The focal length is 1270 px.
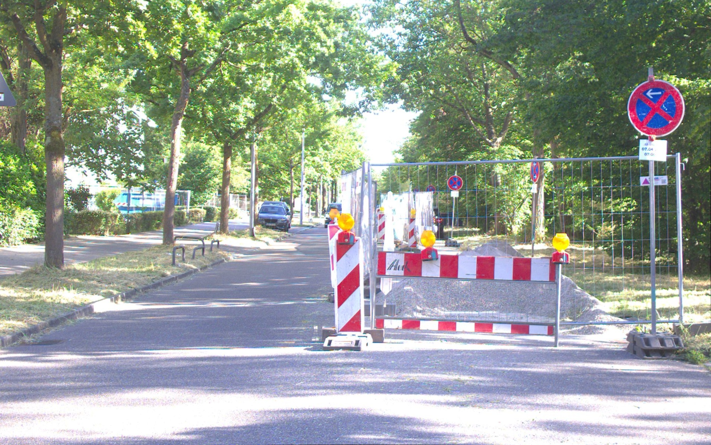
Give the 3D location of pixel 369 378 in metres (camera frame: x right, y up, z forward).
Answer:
(0.15, -1.41, 11.23)

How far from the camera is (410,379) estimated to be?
1110 centimetres

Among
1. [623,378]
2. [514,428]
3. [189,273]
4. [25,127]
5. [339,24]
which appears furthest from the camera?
[25,127]

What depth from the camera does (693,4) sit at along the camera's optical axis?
19.4 m

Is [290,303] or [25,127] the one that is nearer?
[290,303]

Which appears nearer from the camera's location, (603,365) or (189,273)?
(603,365)

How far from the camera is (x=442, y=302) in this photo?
18.7 meters

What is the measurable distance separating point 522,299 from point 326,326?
393 cm

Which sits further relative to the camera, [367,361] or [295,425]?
[367,361]

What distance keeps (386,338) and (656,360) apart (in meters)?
2.93

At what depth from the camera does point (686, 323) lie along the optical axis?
15.1 meters

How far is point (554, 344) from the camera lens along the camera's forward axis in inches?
567

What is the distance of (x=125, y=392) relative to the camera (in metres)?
10.6

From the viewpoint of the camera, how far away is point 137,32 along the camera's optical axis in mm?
24740

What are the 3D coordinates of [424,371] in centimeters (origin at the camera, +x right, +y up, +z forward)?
(67, -142, 1181)

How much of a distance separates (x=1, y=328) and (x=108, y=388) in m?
4.88

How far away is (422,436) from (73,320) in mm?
9758

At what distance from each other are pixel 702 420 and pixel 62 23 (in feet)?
61.1

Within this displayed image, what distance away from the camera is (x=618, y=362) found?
42.4 ft

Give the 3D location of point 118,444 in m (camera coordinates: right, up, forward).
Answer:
(-1.52, -1.46, 8.24)

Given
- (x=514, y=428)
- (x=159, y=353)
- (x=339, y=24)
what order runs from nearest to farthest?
(x=514, y=428) → (x=159, y=353) → (x=339, y=24)

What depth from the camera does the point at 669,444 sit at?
8310mm

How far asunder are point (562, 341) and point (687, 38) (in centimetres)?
1095
